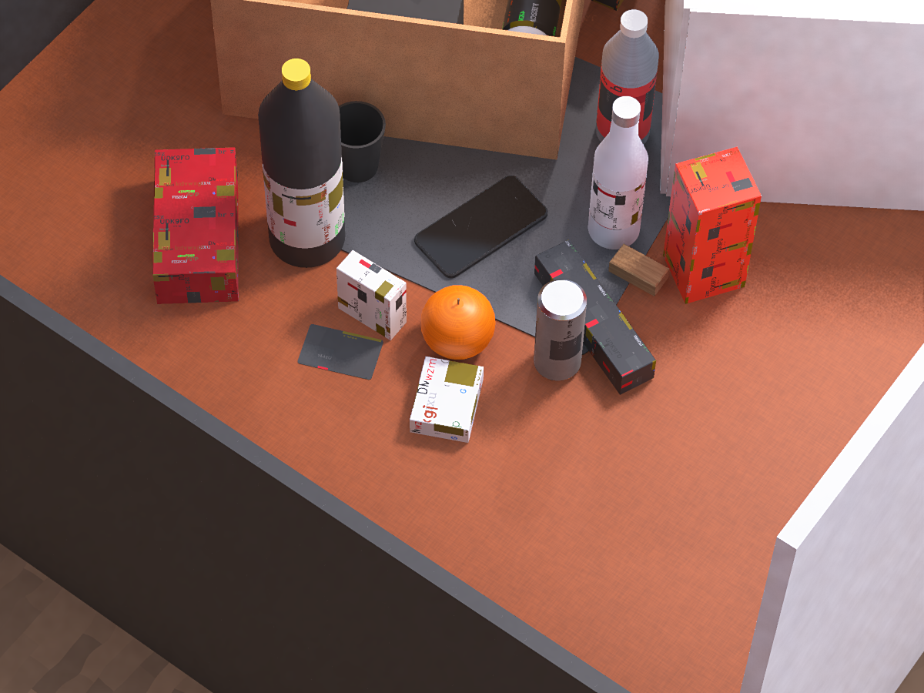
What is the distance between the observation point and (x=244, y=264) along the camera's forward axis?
3075 mm

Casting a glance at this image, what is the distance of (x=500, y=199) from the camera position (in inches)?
122.59

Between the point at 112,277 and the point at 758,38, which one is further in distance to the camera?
the point at 112,277

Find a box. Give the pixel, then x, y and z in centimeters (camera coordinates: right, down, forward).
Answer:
(446, 399), at (-1.6, 5.8, 295.0)

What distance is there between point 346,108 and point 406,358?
0.308 m

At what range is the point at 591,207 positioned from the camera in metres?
3.054

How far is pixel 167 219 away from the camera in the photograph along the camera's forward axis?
9.950 feet

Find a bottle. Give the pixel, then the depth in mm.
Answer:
(618, 179), 2971 mm

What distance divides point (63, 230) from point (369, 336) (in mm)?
382

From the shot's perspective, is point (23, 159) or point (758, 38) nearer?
point (758, 38)

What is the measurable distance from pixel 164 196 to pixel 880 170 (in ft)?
2.673

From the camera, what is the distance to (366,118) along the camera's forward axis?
3.109m

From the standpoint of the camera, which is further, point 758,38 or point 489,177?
point 489,177

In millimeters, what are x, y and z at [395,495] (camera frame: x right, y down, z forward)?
(-72, 162, 2918)

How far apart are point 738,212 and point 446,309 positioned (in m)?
0.336

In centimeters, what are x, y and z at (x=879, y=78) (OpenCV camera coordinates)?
(45.3, -29.0, 291.8)

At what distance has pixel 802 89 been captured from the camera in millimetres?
2942

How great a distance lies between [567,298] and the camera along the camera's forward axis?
113.89 inches

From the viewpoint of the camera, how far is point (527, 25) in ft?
10.431
